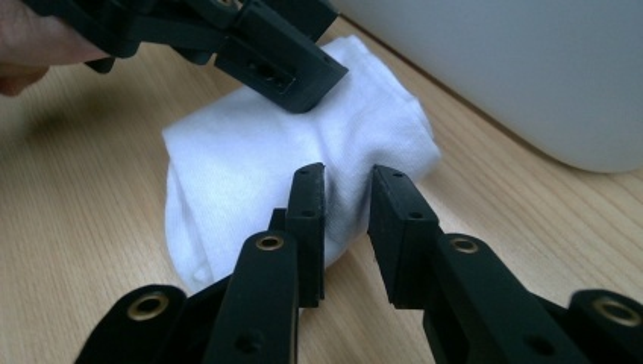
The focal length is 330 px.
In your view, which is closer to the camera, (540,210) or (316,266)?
(316,266)

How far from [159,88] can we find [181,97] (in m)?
0.015

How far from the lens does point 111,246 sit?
0.440 ft

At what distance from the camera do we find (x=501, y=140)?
0.146 meters

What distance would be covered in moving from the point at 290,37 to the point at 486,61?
0.261 ft

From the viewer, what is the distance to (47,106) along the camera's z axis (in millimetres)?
174

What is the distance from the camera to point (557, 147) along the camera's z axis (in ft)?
0.428

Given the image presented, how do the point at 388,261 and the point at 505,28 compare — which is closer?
the point at 388,261

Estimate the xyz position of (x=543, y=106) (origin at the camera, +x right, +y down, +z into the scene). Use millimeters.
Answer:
(84, -28, 124)

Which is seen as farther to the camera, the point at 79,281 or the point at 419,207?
the point at 79,281

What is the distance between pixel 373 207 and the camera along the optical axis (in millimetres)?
99

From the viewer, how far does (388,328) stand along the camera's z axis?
0.114 meters

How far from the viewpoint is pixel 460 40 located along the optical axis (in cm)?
13.7

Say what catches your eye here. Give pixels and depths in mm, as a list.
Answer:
- cloth (250, 160): 129 mm

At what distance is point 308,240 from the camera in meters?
0.074

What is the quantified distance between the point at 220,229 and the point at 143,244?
48mm

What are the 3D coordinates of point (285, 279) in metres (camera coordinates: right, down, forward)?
(-0.006, 0.017, 0.058)
